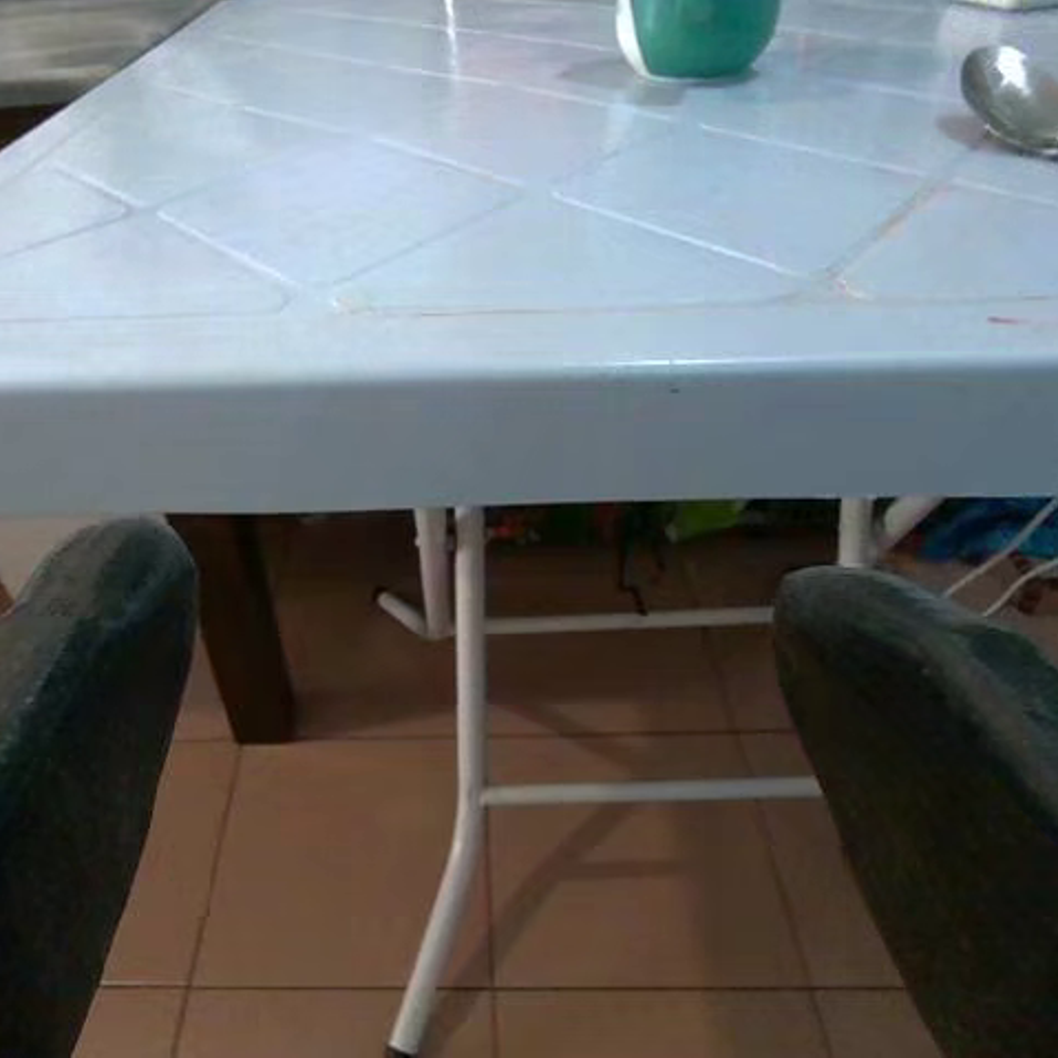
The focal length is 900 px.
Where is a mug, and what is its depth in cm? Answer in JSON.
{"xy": [696, 32], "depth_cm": 41.1}
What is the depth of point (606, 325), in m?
0.228
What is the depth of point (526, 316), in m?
0.234
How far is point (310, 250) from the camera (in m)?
0.278
